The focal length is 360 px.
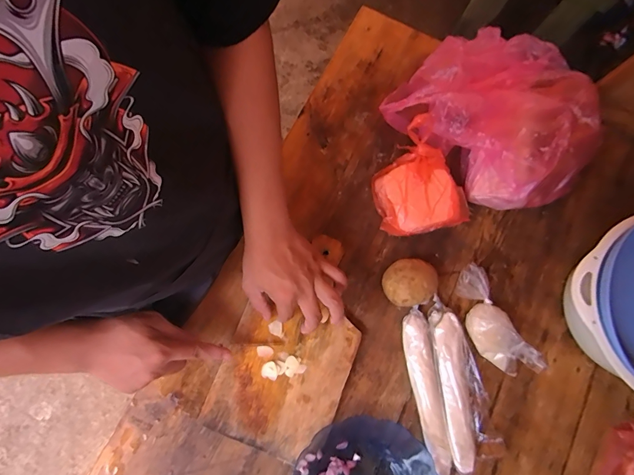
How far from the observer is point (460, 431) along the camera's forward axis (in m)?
0.470

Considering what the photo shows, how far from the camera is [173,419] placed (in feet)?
1.519

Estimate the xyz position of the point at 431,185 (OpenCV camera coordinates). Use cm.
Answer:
(16.2, -7.5, 52.7)

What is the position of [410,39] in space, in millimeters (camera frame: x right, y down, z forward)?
(158, -340, 626)

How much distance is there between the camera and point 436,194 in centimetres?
52.8

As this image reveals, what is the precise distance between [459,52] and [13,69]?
0.525m

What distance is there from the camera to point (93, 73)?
17.5 cm

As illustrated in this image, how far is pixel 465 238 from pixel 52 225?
20.91 inches

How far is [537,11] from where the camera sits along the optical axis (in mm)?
1299

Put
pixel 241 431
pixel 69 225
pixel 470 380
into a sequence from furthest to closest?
pixel 470 380 → pixel 241 431 → pixel 69 225

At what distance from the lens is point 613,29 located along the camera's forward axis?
159.8cm

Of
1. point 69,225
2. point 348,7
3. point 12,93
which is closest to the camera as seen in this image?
point 12,93

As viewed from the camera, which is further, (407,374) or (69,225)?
(407,374)

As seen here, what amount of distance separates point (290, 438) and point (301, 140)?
0.437 meters

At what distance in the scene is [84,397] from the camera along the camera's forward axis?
43.98 inches

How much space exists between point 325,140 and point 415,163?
0.145 m

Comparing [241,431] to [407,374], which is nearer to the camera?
[241,431]

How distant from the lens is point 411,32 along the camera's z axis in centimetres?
62.8

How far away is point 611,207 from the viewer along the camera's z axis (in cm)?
59.9

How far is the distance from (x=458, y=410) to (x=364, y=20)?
62.5 centimetres

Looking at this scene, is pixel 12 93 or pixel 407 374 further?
pixel 407 374

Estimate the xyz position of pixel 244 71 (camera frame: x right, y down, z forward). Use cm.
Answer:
(-7.0, -16.0, 33.8)

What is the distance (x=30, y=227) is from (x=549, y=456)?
633mm
